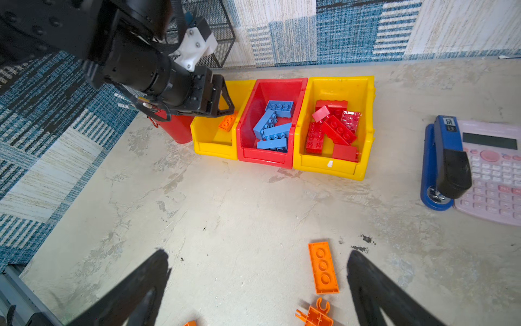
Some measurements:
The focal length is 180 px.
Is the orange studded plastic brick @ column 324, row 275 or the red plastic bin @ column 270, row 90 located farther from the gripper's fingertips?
red plastic bin

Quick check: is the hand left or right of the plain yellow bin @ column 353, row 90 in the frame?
left

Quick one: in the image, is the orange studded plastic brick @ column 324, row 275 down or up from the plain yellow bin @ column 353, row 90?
down

